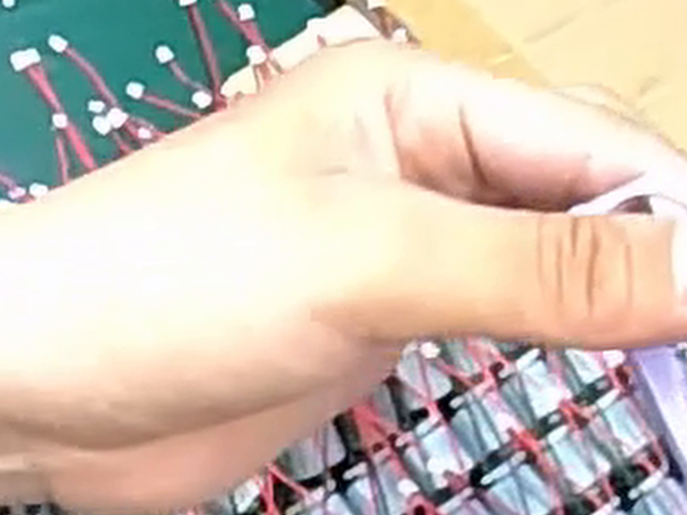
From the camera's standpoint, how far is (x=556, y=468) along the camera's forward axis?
1.306 ft

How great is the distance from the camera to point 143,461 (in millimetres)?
239

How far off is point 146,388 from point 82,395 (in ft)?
0.035

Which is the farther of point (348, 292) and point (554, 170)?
point (554, 170)

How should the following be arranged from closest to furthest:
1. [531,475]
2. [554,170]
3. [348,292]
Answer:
[348,292] < [554,170] < [531,475]

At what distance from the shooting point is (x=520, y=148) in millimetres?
244

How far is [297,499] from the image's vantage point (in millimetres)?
379

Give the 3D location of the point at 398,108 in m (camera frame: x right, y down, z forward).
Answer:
(0.010, -0.026, 0.244)

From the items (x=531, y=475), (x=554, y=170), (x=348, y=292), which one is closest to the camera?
(x=348, y=292)

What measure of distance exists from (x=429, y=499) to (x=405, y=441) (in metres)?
0.018

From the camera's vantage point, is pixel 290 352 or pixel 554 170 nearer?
pixel 290 352

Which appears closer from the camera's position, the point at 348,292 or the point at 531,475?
the point at 348,292

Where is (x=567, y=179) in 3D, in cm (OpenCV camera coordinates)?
(3.9, -1.4, 24.4)

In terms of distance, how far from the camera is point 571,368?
41.6 centimetres

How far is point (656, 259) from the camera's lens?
8.75 inches

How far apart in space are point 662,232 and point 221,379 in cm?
7.5

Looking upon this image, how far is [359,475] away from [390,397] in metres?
0.025

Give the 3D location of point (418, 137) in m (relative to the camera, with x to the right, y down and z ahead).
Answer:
(0.013, -0.021, 0.244)

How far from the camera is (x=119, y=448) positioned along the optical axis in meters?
0.236

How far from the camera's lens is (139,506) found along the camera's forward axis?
0.251 metres

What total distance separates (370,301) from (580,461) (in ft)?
0.684

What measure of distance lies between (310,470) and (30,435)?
0.529 feet

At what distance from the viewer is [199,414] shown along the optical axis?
0.744ft
